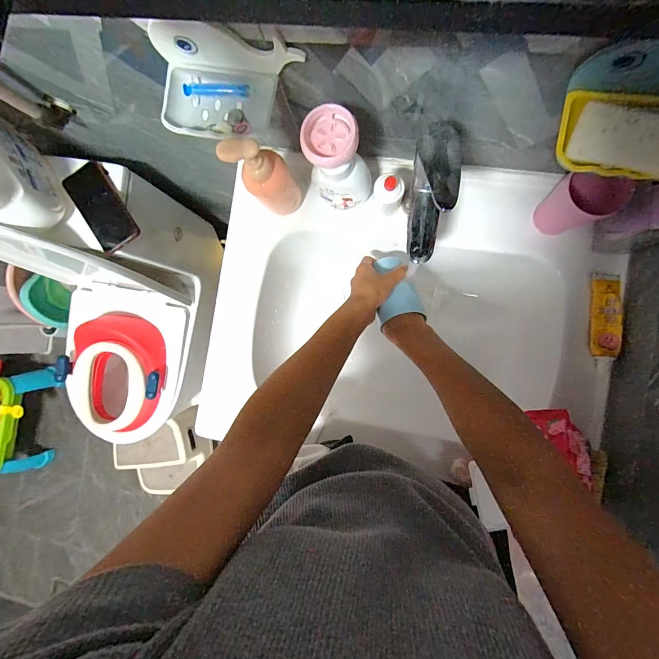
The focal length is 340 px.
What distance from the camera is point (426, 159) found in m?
0.363

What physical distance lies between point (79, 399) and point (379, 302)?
0.882 m

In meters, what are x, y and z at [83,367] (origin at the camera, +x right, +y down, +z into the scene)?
(-0.662, 0.102, 0.904)

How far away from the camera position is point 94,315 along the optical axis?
3.100 ft

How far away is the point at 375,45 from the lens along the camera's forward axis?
32.7 centimetres

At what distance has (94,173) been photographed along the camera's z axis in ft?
1.969

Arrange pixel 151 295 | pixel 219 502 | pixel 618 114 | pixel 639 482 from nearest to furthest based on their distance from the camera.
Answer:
1. pixel 219 502
2. pixel 618 114
3. pixel 639 482
4. pixel 151 295

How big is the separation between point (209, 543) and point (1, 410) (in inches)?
53.35

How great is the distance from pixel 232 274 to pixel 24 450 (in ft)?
4.609

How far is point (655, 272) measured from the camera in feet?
1.368

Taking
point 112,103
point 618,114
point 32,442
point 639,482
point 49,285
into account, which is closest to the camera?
point 618,114

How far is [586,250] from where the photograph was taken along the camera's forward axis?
0.476 m

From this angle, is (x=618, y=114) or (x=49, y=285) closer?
(x=618, y=114)

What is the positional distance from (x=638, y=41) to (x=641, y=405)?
14.92 inches

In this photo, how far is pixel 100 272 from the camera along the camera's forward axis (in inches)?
35.59

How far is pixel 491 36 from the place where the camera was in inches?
11.80

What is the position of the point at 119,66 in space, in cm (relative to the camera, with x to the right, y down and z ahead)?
(-25.6, -32.0, 40.8)

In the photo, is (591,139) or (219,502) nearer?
(219,502)

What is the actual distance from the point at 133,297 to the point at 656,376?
3.569 feet

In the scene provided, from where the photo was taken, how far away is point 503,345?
54.5 centimetres

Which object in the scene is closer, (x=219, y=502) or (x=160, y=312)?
(x=219, y=502)

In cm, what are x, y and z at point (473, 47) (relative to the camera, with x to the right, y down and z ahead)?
(13.3, -26.0, 30.9)

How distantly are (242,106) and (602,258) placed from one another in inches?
20.29
